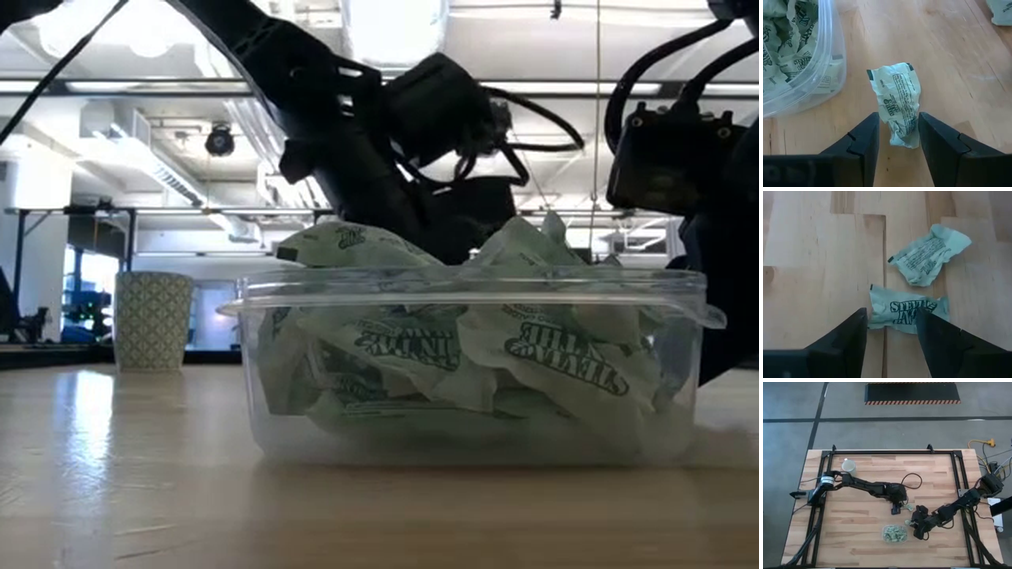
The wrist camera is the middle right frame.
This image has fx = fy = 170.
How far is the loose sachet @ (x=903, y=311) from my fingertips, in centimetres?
0.8 cm
